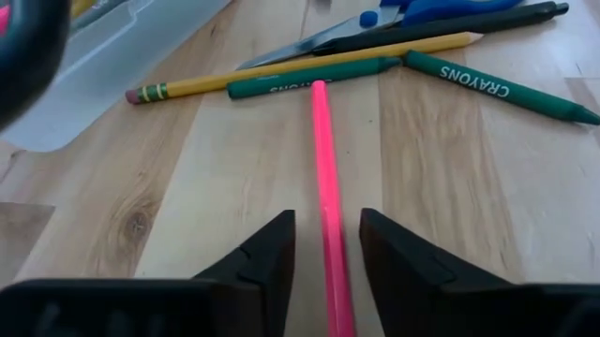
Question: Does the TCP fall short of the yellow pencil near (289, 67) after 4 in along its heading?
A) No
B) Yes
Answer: A

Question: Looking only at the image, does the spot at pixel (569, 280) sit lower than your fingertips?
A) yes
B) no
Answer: A

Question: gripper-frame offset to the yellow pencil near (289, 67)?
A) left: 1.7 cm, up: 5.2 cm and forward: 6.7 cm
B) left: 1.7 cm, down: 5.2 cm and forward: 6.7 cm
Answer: A

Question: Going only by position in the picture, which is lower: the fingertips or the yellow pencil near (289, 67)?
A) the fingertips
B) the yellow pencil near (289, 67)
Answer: A

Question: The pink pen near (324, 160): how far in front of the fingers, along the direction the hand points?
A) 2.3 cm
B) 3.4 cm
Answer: A

